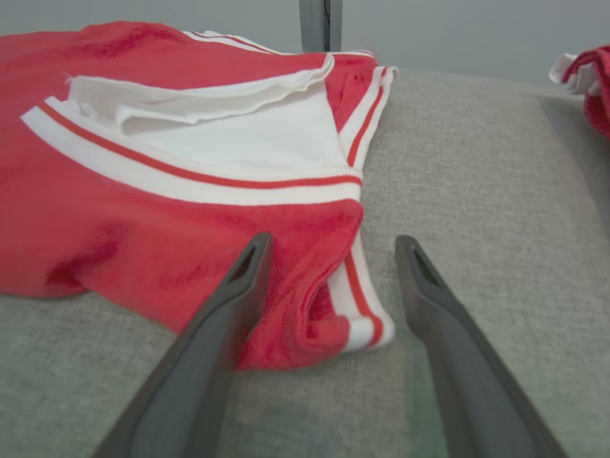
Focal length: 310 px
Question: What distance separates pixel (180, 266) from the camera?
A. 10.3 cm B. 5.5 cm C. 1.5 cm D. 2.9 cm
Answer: A

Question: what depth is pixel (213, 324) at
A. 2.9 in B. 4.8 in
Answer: A

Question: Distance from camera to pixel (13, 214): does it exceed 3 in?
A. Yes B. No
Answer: A

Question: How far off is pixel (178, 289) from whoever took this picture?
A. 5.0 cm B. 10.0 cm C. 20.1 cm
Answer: B

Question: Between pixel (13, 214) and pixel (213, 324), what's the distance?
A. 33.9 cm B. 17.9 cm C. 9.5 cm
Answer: C

